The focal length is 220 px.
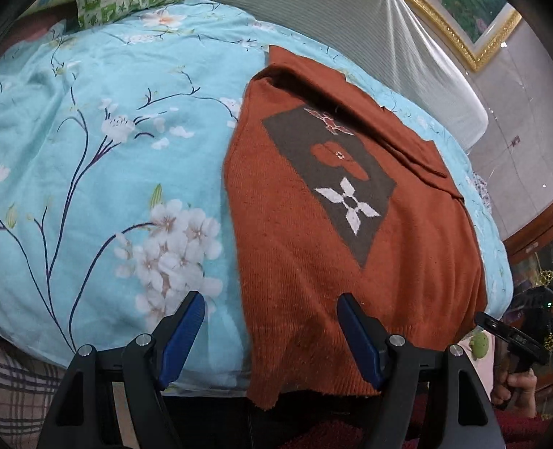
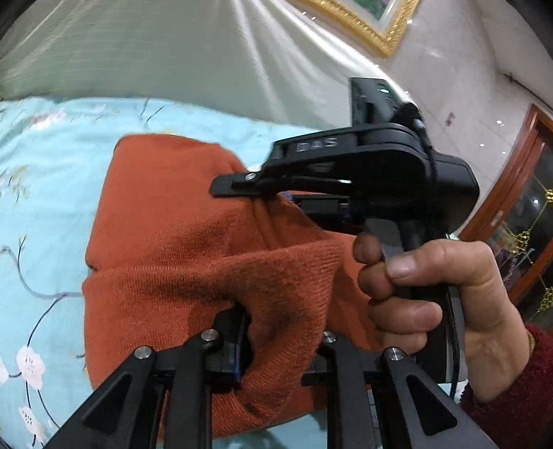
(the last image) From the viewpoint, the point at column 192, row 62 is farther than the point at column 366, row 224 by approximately 0.191 metres.
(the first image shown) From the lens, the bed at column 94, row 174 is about 0.098 metres away.
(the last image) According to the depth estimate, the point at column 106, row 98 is 0.273 metres from the camera.
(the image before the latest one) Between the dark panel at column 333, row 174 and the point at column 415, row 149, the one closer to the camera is the dark panel at column 333, row 174.
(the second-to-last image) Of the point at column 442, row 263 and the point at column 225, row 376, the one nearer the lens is the point at column 225, row 376.
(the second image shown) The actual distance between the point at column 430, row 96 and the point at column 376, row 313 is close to 1.313 metres.
